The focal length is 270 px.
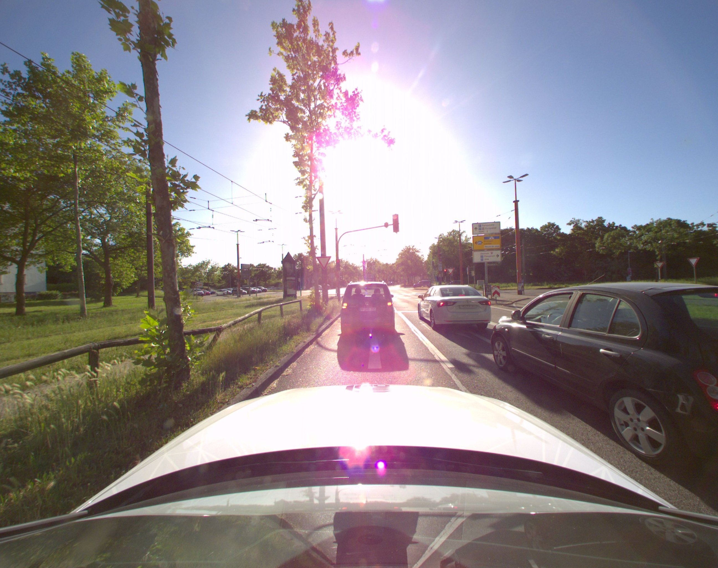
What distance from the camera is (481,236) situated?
872 inches

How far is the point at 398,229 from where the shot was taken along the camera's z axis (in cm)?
1699

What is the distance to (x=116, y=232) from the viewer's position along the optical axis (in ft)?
81.7

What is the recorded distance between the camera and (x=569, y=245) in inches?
2436

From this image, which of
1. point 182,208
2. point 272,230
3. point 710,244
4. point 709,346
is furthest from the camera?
point 710,244

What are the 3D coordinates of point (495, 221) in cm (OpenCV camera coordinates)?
(1074, -488, 2192)

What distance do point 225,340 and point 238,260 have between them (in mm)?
51072

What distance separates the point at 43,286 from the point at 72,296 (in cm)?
547

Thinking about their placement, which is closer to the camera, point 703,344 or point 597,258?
point 703,344

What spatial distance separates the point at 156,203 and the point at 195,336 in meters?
1.89

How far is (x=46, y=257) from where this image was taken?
27.0 m

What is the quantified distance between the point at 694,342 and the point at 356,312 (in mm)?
6549

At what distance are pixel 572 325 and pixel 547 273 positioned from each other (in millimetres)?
71876

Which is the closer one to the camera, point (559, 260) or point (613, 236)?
point (613, 236)

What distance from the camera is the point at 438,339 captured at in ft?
23.8

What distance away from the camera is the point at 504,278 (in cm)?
6695

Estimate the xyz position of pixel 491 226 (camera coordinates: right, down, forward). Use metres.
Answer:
(10.42, -4.49, 22.00)

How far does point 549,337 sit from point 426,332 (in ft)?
16.3

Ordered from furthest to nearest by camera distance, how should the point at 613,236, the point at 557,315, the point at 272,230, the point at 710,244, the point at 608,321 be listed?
the point at 710,244 → the point at 613,236 → the point at 272,230 → the point at 557,315 → the point at 608,321

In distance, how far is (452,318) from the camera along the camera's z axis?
8158 mm

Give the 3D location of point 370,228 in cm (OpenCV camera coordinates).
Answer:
(42, -350, 1768)

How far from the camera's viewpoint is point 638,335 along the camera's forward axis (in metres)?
2.50

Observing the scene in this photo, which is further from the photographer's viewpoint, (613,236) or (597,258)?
(597,258)
